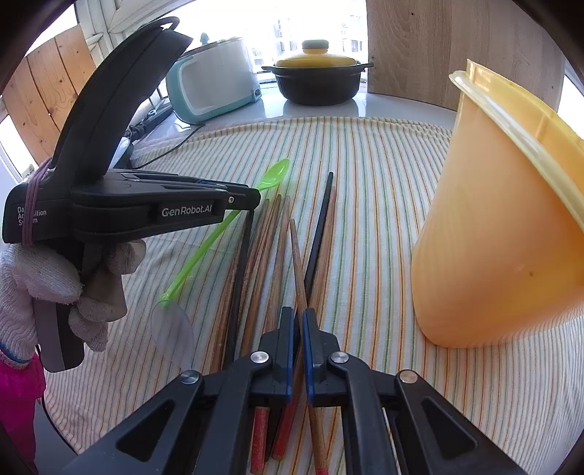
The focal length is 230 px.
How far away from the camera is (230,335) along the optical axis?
142 mm

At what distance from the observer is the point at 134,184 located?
7.6cm

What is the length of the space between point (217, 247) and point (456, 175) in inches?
6.94

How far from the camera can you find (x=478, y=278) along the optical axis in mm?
63

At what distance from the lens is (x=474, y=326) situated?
0.247 ft

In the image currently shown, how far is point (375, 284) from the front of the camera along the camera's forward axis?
0.15 metres

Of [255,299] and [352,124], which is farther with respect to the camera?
[352,124]

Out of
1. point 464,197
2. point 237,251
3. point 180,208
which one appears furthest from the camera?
point 237,251

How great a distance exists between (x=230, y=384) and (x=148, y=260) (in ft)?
0.58

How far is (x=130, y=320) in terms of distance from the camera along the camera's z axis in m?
0.16

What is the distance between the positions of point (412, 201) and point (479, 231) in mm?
141

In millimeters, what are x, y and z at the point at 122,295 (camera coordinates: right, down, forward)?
(-96, 24, 98)

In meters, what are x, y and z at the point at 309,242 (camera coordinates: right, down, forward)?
(0.013, -0.009, 0.176)

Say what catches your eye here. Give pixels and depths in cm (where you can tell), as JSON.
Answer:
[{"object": "clear plastic spoon bowl", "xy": [173, 333]}, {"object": "brown wooden chopstick", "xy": [296, 256], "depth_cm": 16.8}, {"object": "tall yellow plastic cup", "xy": [504, 227]}]

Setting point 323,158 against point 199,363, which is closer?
point 199,363

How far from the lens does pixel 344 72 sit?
0.26 m

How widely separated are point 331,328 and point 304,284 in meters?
0.04

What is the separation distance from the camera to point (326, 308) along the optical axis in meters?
0.15
